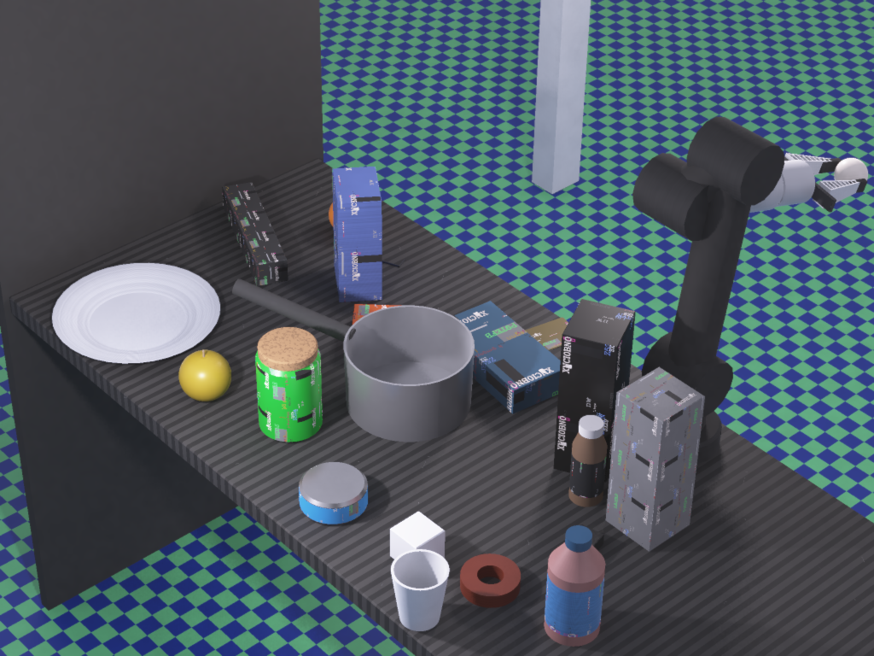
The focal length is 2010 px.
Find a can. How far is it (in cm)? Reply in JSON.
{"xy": [333, 493], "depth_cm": 246.8}
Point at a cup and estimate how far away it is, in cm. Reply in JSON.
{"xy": [419, 588], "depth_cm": 235.7}
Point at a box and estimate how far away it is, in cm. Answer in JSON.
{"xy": [357, 234], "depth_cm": 276.9}
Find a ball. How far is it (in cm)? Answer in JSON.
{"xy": [850, 170], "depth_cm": 256.4}
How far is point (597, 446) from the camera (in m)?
2.454
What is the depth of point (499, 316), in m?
2.749
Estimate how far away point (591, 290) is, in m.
3.909
